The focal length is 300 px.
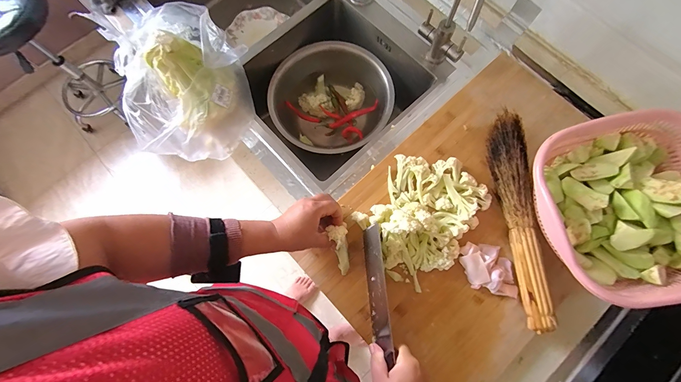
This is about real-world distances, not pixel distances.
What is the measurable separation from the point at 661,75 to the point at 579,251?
326 millimetres

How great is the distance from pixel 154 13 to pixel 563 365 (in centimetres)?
91.4

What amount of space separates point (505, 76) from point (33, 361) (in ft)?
2.424

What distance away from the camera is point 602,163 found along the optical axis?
1.473ft

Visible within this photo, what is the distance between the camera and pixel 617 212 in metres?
0.434

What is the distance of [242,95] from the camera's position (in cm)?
59.0

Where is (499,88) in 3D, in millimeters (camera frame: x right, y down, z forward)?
(314, -204, 598)

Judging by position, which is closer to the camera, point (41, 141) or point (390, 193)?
point (390, 193)

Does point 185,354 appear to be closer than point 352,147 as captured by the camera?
Yes

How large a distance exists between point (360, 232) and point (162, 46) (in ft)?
1.487

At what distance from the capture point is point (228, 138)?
1.961 feet

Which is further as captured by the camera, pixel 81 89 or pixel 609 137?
pixel 81 89

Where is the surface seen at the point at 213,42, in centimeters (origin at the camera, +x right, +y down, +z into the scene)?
(-22.9, -26.7, 54.2)

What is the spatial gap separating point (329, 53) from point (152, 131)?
431 mm

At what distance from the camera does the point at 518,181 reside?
1.671 ft

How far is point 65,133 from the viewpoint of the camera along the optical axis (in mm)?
1457

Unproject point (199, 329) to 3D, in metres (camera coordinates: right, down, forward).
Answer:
(-0.111, 0.109, 0.237)

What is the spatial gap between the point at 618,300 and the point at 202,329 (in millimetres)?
492

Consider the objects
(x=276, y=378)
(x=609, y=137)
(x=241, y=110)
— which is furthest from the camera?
(x=241, y=110)

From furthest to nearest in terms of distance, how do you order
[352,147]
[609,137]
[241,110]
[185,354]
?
1. [352,147]
2. [241,110]
3. [609,137]
4. [185,354]

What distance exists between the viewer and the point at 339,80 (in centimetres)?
81.1

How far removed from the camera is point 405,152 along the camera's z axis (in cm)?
57.5

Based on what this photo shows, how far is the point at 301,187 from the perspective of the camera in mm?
586
